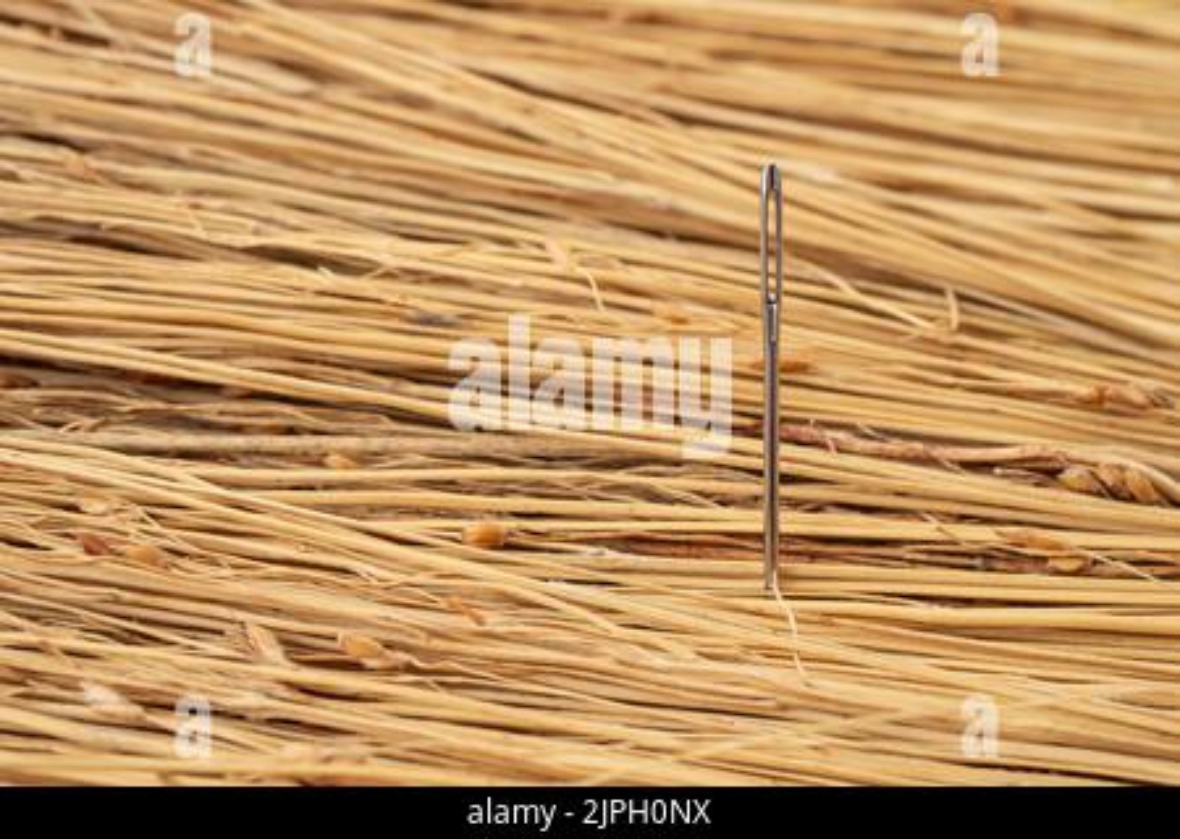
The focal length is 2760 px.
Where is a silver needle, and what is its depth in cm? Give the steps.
Location: (772, 373)
Edge pixels: (772, 163), (772, 588)
Size in pixels = 588 − 163 = 425 px
True size ≈ 3.7 cm
Depth = focal length × true size / size in pixels = 2760 × 3.7 / 425 = 24.0 cm
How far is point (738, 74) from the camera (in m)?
0.279
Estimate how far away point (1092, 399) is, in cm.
25.4
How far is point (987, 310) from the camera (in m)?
0.264
